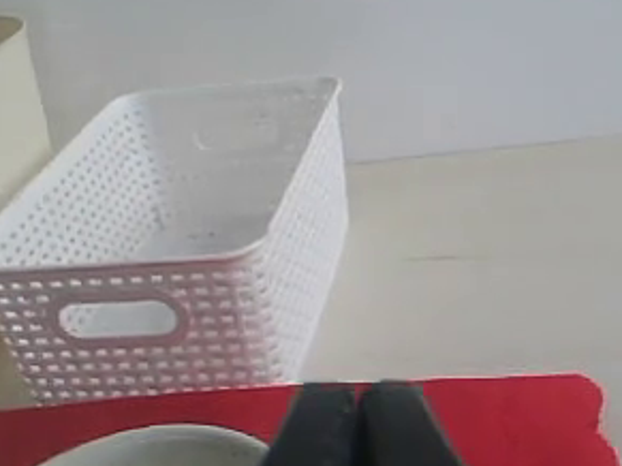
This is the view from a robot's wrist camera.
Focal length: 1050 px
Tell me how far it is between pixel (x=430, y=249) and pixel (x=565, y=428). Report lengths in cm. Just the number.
18.0
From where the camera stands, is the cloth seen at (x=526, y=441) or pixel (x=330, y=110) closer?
cloth seen at (x=526, y=441)
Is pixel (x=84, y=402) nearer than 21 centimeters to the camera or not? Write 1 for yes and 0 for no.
0
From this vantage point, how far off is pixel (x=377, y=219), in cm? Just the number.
63.7
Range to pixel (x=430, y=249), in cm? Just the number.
59.2
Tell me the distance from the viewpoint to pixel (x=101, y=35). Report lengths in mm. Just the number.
707
